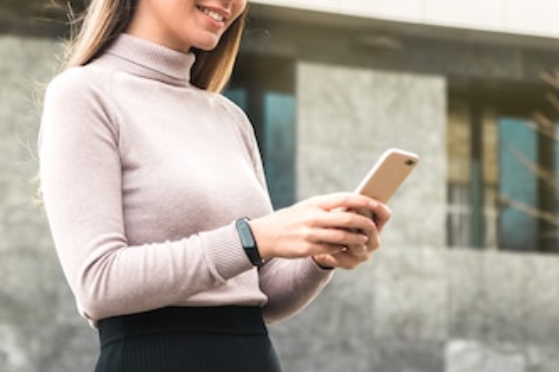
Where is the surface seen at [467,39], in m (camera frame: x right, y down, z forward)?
(1.67, -1.30, 16.68)

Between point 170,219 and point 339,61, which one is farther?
point 339,61

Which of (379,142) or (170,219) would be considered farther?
(379,142)

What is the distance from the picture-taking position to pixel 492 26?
1628cm

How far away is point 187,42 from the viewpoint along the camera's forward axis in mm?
3099

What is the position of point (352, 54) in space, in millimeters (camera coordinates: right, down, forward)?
(634, -1138, 16265)

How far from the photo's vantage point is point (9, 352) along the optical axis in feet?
48.3

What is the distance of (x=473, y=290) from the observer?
16441 millimetres

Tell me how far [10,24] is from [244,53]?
6.75 feet

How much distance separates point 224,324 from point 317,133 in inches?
514

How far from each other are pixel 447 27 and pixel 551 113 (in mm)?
1745

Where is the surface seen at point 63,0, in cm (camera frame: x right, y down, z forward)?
(-169, -145, 1473)

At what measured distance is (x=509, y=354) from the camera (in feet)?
53.8

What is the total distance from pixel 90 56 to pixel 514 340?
13641 mm

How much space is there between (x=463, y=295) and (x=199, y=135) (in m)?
13.4

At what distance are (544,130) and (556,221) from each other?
90 cm

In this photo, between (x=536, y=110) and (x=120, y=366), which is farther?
(x=536, y=110)

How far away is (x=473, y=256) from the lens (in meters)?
16.5

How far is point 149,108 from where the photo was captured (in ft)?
10.0

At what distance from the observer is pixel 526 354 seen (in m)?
16.5

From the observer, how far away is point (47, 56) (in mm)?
15331
